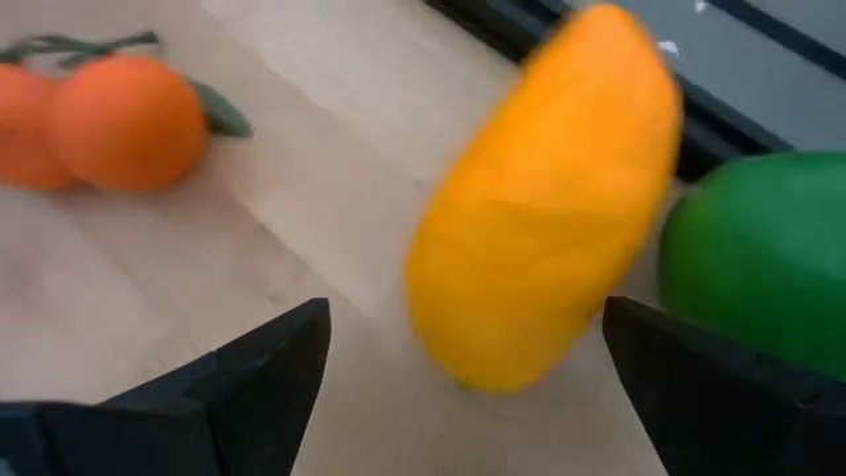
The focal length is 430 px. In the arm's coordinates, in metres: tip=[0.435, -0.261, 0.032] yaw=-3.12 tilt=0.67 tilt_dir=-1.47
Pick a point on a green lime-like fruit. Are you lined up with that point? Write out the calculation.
Green lime-like fruit: at (767, 257)
Spot straight below the gripper: (466, 313)
Gap right in the picture ~ 0.067 m
Gap up in the picture ~ 0.010 m
Picture right, in the arm's axes = (cos(yaw), sin(yaw)) = (cos(-3.12), sin(-3.12)) = (-1.000, -0.022)
Picture up, in the arm's axes = (-sin(yaw), cos(yaw)) = (0.022, -1.000)
Move = gap right * picture right + gap up * picture up = 0.067 * (-1.000, -0.022) + 0.010 * (0.022, -1.000) = (-0.067, -0.011) m
Target = tip + move = (0.435, -0.261) + (-0.067, -0.011) = (0.368, -0.272) m
Length of the move = sqrt((-0.067)**2 + (-0.011)**2) = 0.068 m
Lined up (within 0.02 m)? 0.068 >= 0.02, so no
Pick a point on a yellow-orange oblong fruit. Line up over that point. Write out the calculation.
Yellow-orange oblong fruit: at (549, 198)
Spot straight below the gripper: (466, 313)
Gap right in the picture ~ 0.020 m
Gap up in the picture ~ 0.024 m
Picture right, in the arm's axes = (cos(yaw), sin(yaw)) = (cos(-3.12), sin(-3.12)) = (-1.000, -0.022)
Picture up, in the arm's axes = (-sin(yaw), cos(yaw)) = (0.022, -1.000)
Move = gap right * picture right + gap up * picture up = 0.020 * (-1.000, -0.022) + 0.024 * (0.022, -1.000) = (-0.019, -0.024) m
Target = tip + move = (0.435, -0.261) + (-0.019, -0.024) = (0.416, -0.285) m
Length of the move = sqrt((-0.019)**2 + (-0.024)**2) = 0.031 m
Lined up before the move (within 0.02 m)? 0.031 >= 0.02, so no
